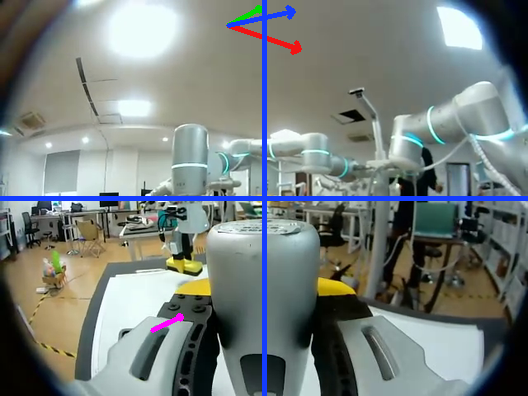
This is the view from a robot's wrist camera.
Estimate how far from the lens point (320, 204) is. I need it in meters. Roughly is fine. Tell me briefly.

The picture puts point (320, 204) at a depth of 3.8 m.

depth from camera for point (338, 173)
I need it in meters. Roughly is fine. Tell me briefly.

Looking through the camera, point (338, 173) is about 0.8 m away.

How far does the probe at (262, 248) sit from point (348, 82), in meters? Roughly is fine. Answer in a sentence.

The segment joining point (348, 82) and the probe at (262, 248) has a length of 2.7 m.

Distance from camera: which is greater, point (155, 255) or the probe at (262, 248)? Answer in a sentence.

Between point (155, 255) and the probe at (262, 248), the greater distance from the camera belongs to point (155, 255).

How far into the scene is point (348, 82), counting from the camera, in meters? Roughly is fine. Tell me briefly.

The camera is separated from point (348, 82) by 1.8 m.

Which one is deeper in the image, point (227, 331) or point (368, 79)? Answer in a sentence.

Out of point (368, 79) and point (227, 331), the one further from the camera is point (368, 79).

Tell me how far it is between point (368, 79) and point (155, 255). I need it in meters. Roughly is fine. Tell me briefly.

The 3D distance between point (368, 79) and point (155, 255) comes to 4.2 m.

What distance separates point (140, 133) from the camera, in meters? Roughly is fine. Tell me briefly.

The scene depth at point (140, 133) is 3.0 m.

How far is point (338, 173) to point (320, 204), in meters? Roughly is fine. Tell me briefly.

The distance separating point (338, 173) and point (320, 204) is roughly 3.1 m.

